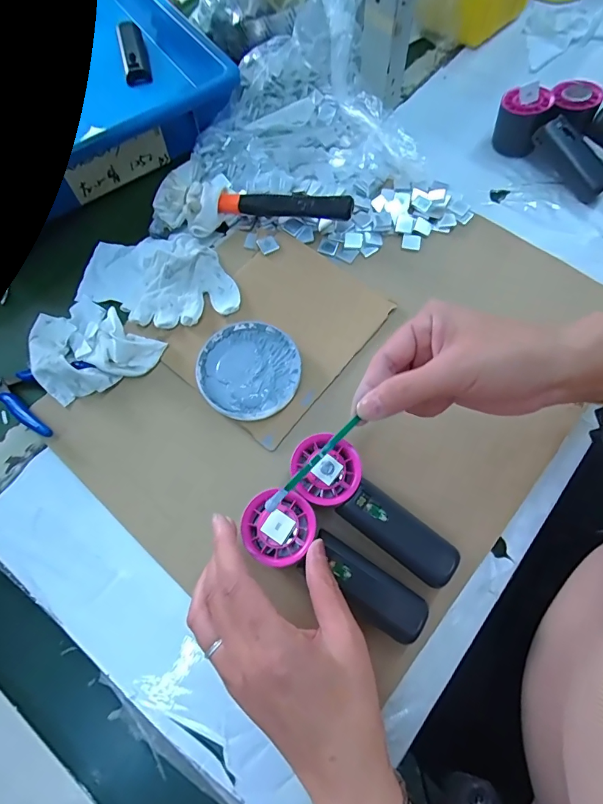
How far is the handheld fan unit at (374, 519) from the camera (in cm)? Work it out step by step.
Edges: (297, 445), (455, 571)
Physical size ≈ 16.9 cm
Apparent size = sqrt((455 - 297)^2 + (571 - 445)^2) = 202 px
Focal length ≈ 410 px
Distance = focal length * physical size / apparent size = 410 * 16.9 / 202 = 34.3 cm
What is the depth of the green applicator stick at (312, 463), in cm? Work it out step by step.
Edges: (265, 511), (359, 417)
Physical size ≈ 8.7 cm
Apparent size = sqrt((359 - 265)^2 + (511 - 417)^2) = 133 px
Distance = focal length * physical size / apparent size = 410 * 8.7 / 133 = 26.8 cm
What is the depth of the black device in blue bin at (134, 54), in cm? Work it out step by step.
Edges: (127, 20), (140, 85)
Physical size ≈ 9.8 cm
Apparent size = sqrt((140 - 127)^2 + (85 - 20)^2) = 66 px
Distance = focal length * physical size / apparent size = 410 * 9.8 / 66 = 60.9 cm
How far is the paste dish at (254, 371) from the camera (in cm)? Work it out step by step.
Edges: (195, 371), (301, 371)
Physical size ≈ 10.5 cm
Apparent size = 301 - 195 = 106 px
Distance = focal length * physical size / apparent size = 410 * 10.5 / 106 = 40.6 cm
